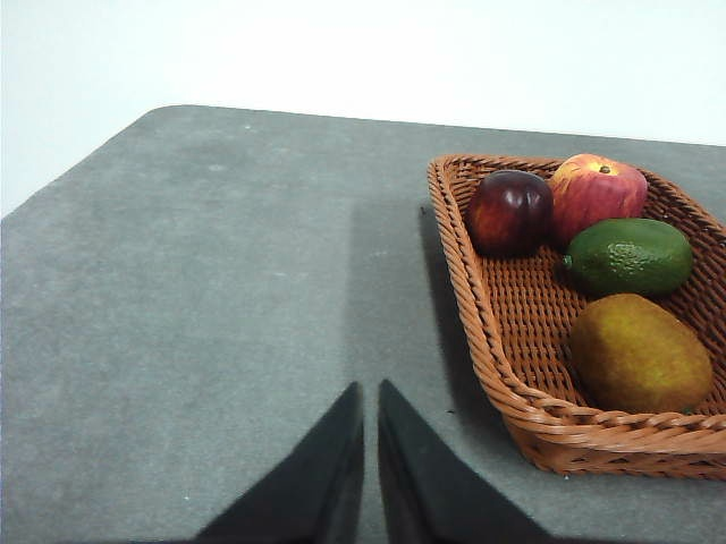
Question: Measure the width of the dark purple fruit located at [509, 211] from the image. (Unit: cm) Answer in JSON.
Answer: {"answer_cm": 6.0}

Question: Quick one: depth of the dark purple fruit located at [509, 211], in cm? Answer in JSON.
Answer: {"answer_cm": 36.5}

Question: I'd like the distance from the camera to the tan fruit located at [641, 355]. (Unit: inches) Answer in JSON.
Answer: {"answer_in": 9.6}

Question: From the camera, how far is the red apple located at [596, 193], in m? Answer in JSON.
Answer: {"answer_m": 0.366}

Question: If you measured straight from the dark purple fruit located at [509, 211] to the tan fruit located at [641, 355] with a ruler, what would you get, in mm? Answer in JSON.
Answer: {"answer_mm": 149}

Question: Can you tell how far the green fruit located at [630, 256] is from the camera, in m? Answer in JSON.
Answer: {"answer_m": 0.328}

